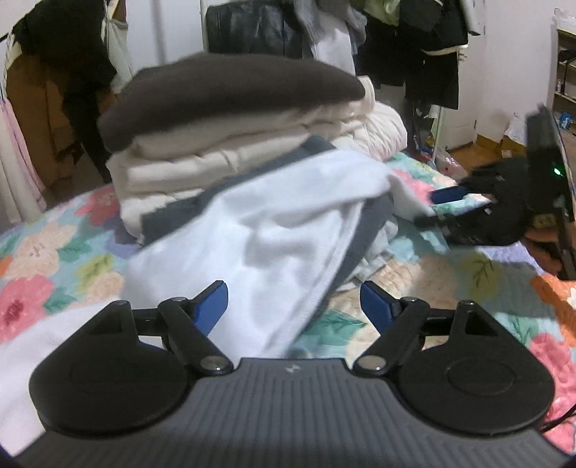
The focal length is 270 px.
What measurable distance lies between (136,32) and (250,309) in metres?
1.067

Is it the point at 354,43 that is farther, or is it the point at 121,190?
the point at 354,43

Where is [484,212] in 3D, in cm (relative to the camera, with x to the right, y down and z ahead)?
(18.6, -1.2, 21.2)

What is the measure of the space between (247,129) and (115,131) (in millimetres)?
172

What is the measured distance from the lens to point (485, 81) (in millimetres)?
1927

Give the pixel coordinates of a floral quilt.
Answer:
[54,259]

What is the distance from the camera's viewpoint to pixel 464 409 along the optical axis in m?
0.038

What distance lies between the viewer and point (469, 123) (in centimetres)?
214.6

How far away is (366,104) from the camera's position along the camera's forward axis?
401 mm

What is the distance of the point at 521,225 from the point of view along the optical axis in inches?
6.91

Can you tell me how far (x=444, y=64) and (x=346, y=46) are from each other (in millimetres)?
551

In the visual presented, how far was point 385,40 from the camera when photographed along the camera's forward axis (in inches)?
36.35

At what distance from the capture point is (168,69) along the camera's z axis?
27.7 centimetres

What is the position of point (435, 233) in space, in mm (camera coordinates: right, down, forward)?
(179, 11, 304)

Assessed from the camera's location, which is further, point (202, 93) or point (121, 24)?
point (121, 24)

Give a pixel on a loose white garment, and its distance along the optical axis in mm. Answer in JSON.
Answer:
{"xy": [259, 244], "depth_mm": 213}

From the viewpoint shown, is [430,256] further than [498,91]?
No

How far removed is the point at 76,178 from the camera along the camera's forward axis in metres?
0.602

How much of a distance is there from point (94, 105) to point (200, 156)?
52.2 cm
